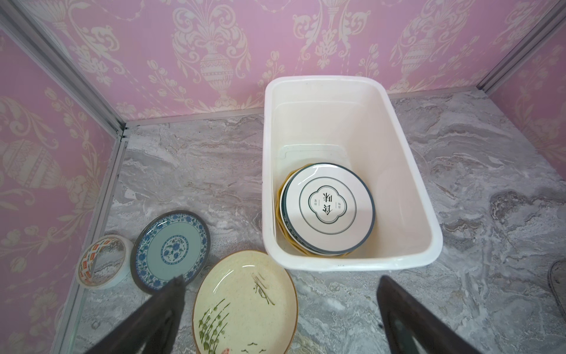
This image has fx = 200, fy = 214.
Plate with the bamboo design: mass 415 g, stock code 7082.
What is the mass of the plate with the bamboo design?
The plate with the bamboo design has a mass of 415 g.
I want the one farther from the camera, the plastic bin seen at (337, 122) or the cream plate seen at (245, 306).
The plastic bin
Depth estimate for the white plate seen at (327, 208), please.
Approximately 15.9 inches
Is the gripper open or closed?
It is open.
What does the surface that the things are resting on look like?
It is a grey surface with a swirling marble pattern.
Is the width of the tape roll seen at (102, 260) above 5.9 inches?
Nope
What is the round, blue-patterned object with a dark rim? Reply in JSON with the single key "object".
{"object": "plate"}
